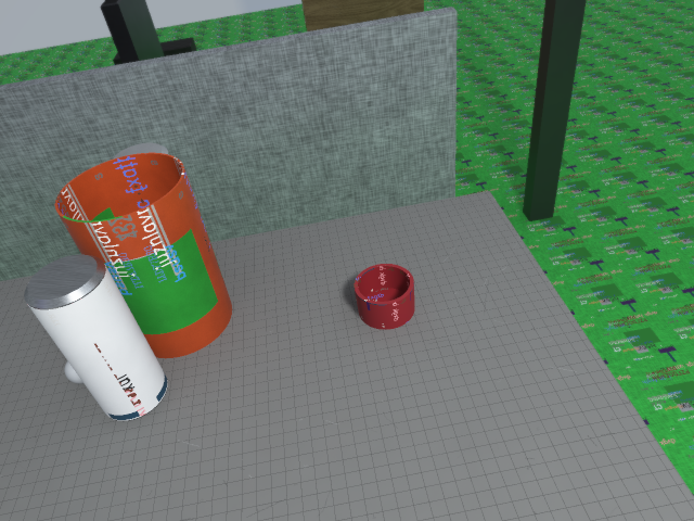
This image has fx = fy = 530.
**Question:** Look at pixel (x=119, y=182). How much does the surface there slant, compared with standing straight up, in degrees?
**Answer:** 0

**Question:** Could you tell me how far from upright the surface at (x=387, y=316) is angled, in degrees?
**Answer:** 1

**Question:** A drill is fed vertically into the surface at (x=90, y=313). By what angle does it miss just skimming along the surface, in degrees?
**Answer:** 0

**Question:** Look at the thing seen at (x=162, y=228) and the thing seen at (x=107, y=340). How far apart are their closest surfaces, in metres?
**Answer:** 0.01

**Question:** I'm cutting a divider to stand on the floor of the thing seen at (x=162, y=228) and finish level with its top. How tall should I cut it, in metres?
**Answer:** 0.15

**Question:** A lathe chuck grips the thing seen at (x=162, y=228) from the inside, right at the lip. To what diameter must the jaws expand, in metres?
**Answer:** 0.09

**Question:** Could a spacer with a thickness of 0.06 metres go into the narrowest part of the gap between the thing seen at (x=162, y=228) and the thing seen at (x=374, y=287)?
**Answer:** yep

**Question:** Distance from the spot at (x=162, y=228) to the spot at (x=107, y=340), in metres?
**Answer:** 0.09

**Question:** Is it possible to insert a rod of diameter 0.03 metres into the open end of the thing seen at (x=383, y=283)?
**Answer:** yep

